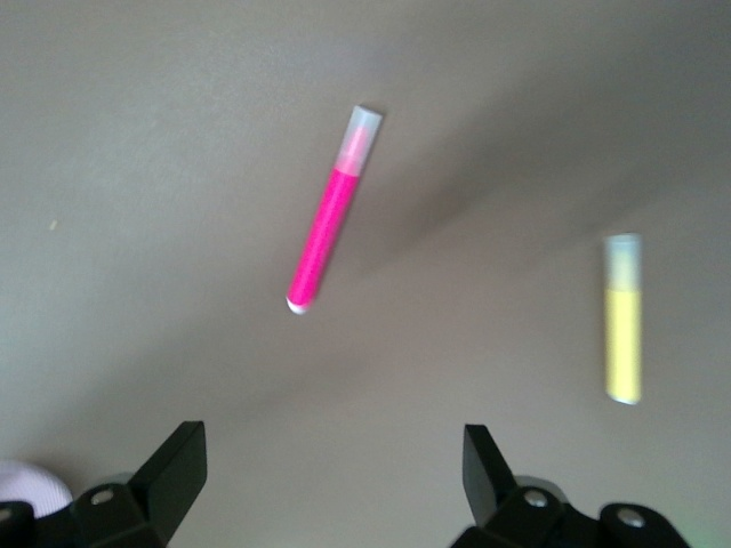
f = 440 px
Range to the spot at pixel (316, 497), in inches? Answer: ~15.2 in
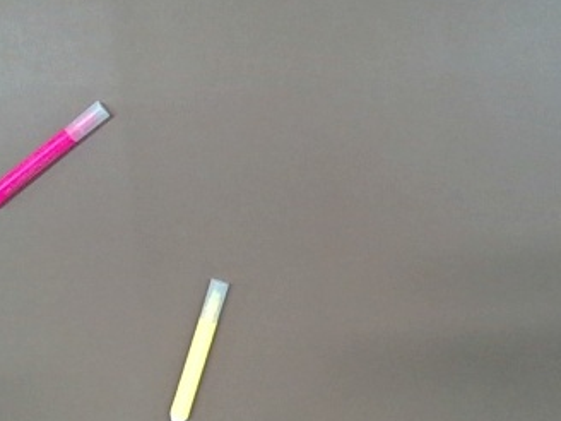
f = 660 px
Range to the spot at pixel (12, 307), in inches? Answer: ~21.8 in
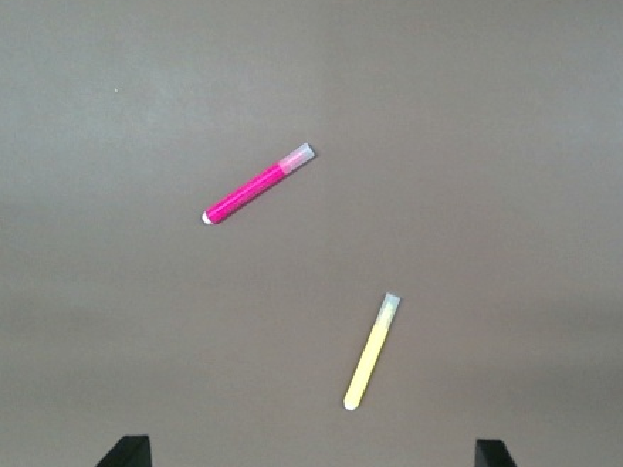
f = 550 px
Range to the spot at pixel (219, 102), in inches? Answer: ~22.7 in
